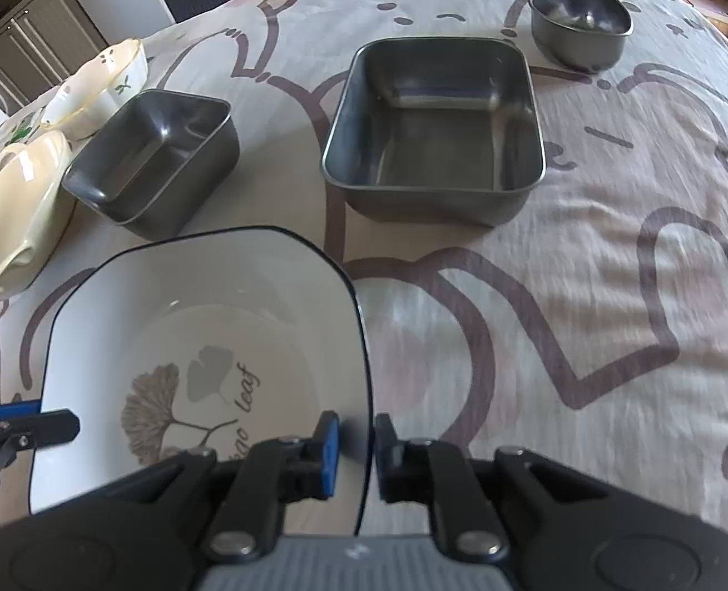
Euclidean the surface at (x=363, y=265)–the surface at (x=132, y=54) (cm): 41
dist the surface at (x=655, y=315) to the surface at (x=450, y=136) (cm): 16
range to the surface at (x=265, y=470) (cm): 8
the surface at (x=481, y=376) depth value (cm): 18
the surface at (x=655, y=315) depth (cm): 17
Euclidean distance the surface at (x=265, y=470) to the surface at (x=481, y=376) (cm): 13
